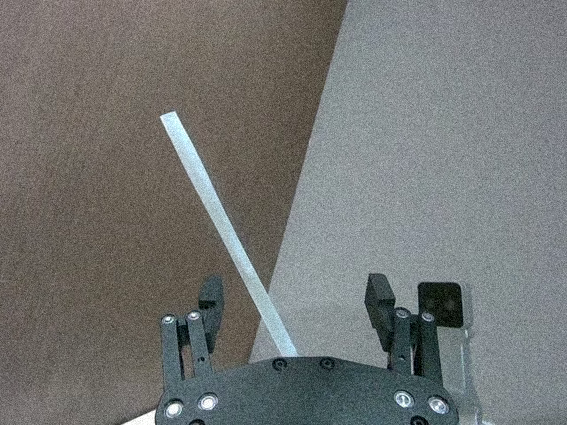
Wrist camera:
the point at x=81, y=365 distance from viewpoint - 0.450 meters
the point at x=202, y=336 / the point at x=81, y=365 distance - 0.401 meters
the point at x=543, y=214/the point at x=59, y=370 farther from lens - The point at x=543, y=214
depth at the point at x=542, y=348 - 0.637 meters
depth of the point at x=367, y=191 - 0.822 meters
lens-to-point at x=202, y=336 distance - 0.153 meters
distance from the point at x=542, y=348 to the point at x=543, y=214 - 0.249 meters
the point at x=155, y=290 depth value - 0.540 meters
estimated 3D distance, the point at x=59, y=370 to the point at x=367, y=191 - 0.666 meters
